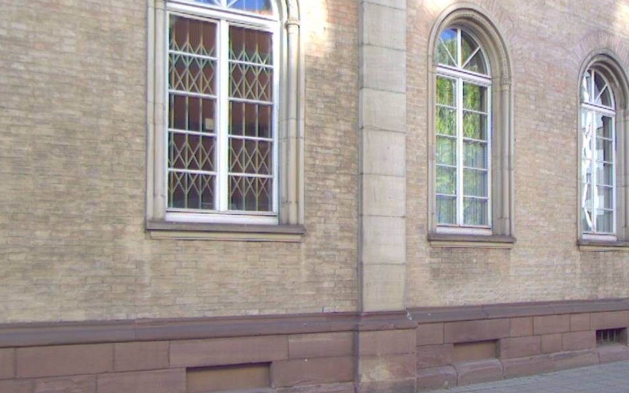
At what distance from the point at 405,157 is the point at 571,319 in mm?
3662

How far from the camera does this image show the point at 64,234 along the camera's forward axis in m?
5.78

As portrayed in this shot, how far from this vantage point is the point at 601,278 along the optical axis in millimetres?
9762

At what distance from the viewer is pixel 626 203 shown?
33.5ft

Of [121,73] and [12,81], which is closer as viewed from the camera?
[12,81]

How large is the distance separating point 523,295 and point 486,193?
1453 mm

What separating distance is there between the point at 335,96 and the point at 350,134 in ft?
1.36

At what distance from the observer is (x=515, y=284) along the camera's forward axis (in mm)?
8663

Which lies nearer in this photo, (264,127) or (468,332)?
(264,127)

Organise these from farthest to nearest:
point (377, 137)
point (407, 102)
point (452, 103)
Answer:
point (452, 103)
point (407, 102)
point (377, 137)

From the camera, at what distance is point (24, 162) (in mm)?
5753

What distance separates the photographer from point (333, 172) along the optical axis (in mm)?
6907

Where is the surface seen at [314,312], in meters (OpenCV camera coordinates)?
(0.00, 1.14, 6.63)

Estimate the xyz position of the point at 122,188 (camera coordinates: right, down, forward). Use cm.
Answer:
(-171, -6, 603)

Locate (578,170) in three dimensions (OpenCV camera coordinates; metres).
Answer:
(4.20, -0.40, 10.13)

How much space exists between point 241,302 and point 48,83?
8.25 feet

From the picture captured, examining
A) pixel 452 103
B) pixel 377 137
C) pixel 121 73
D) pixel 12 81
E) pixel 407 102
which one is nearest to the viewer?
pixel 12 81

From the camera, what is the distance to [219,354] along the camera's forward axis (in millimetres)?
6146

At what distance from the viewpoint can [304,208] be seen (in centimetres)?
674

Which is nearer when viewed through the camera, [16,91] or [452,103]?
[16,91]

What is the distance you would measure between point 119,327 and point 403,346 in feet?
9.45

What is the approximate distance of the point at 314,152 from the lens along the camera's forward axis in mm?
6824

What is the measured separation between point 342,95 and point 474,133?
276 centimetres
